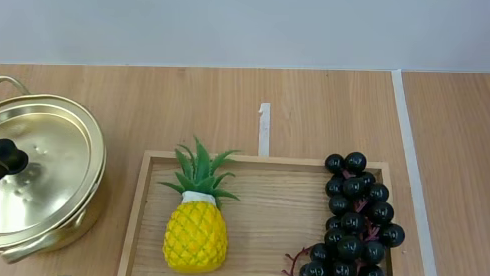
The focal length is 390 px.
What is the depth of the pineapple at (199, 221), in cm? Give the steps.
Actual size ~ 12.3 cm
Edges: (197, 139), (201, 272)
Apparent size = sqrt((201 - 197)**2 + (272 - 139)**2) = 133 px
Distance = focal length * actual size / apparent size = 390 * 12.3 / 133 = 36.1 cm
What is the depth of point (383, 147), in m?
0.440
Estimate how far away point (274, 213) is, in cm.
40.1
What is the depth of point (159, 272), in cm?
37.8
